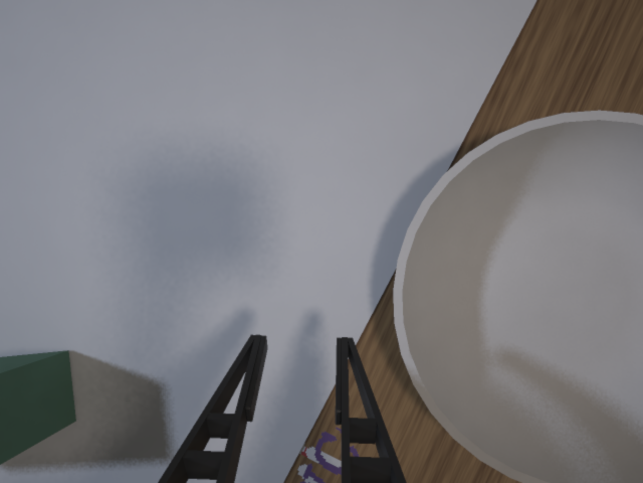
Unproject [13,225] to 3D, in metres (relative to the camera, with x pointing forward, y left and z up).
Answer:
(0.193, 0.142, 0.007)

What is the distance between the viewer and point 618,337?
153 millimetres

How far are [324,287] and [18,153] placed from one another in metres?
0.154

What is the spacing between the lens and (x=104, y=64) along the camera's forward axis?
0.614ft

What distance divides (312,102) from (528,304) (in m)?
0.116

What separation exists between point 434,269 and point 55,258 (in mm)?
166

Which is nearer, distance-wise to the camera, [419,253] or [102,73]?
[419,253]

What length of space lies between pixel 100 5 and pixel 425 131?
0.154 metres

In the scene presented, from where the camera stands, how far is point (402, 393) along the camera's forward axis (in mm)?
168

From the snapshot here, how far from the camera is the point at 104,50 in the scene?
0.187 metres

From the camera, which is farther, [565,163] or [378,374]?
[378,374]

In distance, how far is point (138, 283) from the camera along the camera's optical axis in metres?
0.184

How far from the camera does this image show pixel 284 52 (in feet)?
0.576

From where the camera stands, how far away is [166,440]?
0.181 meters

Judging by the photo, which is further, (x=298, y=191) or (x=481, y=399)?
(x=298, y=191)

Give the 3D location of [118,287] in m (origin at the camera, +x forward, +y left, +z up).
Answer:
(0.185, 0.090, -0.020)

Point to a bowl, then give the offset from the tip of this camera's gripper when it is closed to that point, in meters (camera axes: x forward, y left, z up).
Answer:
(533, 300), offset (0.033, -0.085, 0.008)

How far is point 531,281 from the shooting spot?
15.7 centimetres
